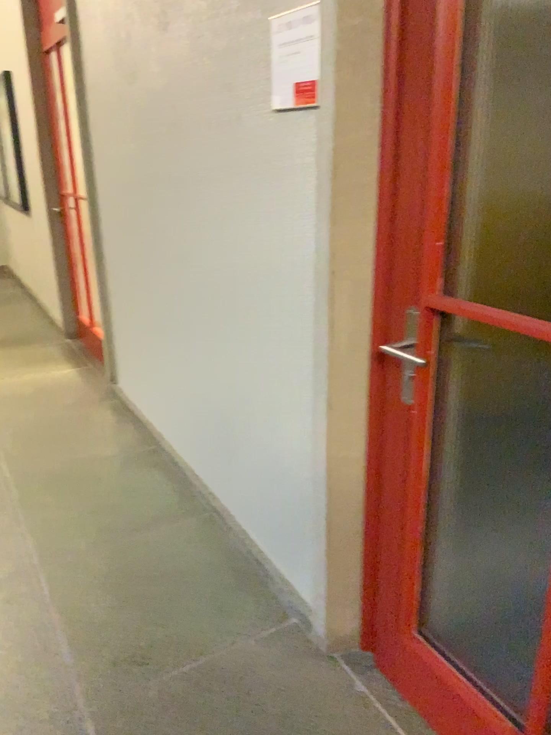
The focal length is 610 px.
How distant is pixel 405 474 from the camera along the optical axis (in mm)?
1459

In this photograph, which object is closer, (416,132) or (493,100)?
(416,132)

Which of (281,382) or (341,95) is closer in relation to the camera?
(341,95)

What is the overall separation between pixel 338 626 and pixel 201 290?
123 centimetres

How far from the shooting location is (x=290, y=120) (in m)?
1.53

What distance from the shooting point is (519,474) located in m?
2.11

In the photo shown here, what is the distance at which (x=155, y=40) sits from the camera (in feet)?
7.30

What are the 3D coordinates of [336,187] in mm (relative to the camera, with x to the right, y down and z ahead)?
(140, -393, 1386)

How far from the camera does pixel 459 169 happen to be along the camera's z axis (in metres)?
1.21

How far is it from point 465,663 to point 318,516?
0.50 metres

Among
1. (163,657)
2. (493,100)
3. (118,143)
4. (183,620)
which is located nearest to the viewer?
(163,657)

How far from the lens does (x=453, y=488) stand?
1.99m

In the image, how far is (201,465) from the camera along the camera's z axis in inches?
102

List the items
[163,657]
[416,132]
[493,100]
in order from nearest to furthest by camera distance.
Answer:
1. [416,132]
2. [163,657]
3. [493,100]

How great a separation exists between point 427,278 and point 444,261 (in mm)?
50

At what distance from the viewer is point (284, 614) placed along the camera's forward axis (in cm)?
195

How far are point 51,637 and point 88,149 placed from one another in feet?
8.24

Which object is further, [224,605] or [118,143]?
[118,143]

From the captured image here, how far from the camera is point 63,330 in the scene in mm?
4844

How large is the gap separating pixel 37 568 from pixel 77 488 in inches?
21.1

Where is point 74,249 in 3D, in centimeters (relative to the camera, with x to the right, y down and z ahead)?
(-145, -80, 443)

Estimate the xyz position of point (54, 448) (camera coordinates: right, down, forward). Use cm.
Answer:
(-109, 44, 302)

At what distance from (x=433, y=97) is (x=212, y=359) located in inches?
51.9
